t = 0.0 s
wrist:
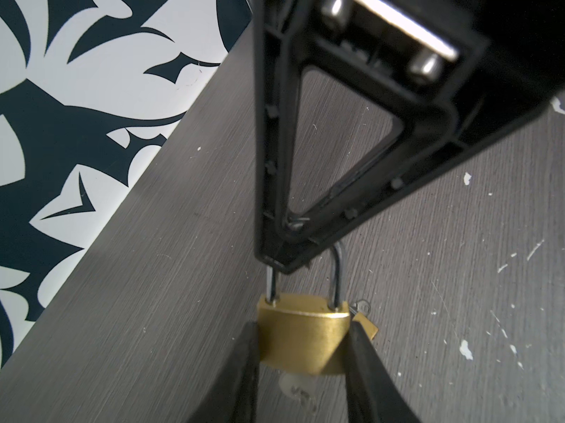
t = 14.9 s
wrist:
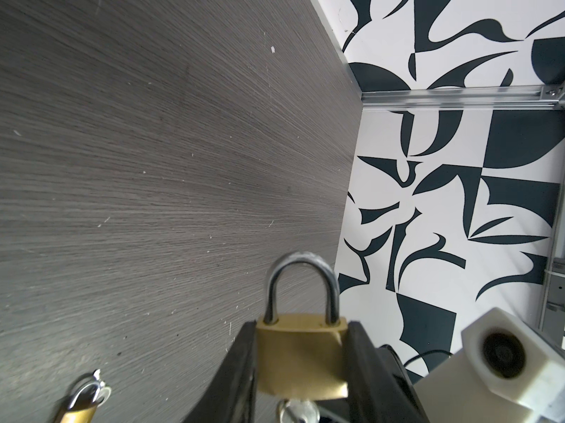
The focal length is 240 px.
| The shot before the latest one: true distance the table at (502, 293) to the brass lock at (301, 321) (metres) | 0.18 |
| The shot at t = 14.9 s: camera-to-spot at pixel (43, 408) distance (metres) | 0.17 |
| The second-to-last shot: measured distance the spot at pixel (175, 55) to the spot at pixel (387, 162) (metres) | 0.59 |
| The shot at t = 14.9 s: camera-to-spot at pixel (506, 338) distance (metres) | 0.12 |
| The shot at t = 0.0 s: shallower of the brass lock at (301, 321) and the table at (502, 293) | brass lock |
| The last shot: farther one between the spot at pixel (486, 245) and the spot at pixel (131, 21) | spot at pixel (486, 245) |
